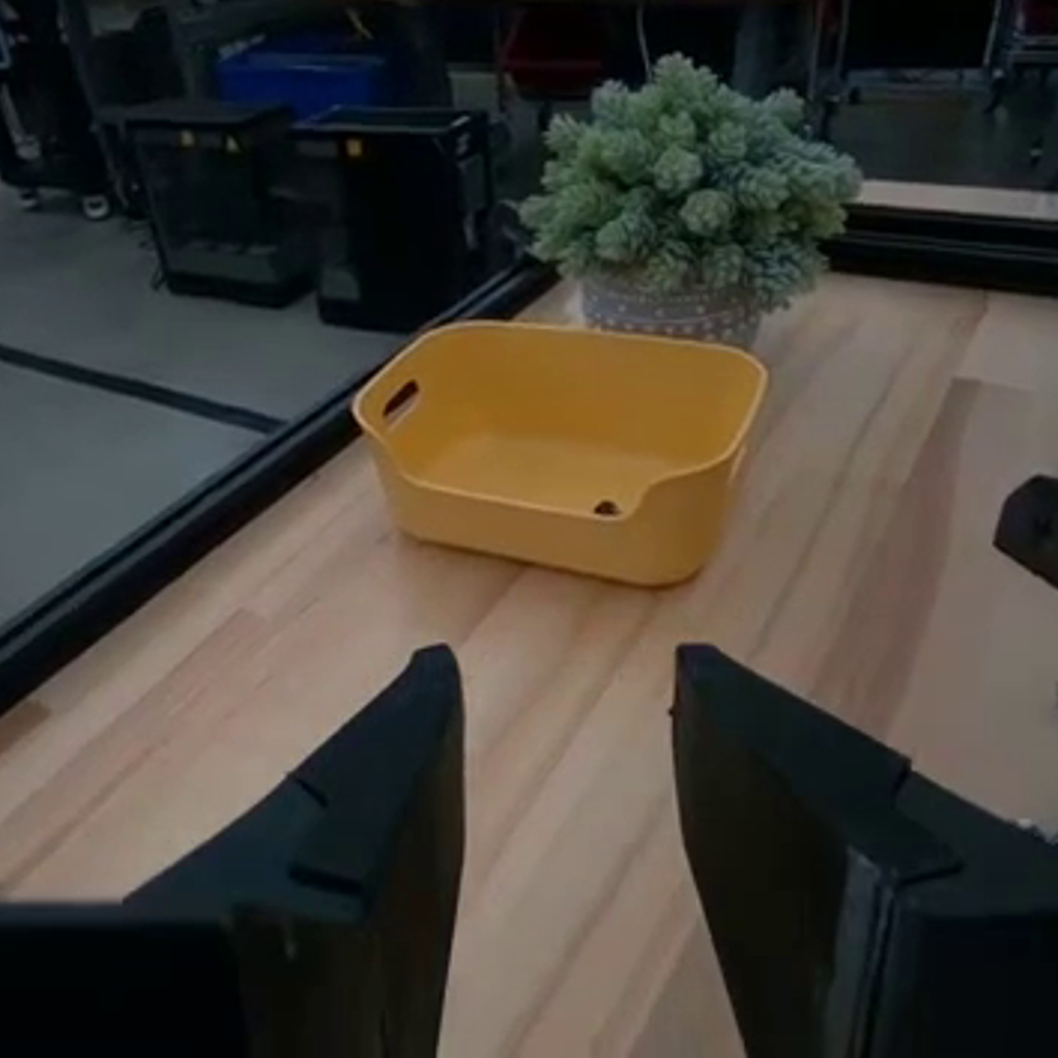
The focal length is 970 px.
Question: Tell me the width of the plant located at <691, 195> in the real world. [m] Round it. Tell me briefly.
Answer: Approximately 0.10 meters.

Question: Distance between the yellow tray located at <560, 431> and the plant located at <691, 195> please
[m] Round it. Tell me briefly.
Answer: ~0.12 meters

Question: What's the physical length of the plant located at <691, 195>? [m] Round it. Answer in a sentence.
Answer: That's around 0.14 meters.

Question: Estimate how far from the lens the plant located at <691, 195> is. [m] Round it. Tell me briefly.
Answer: 0.42 meters or so.

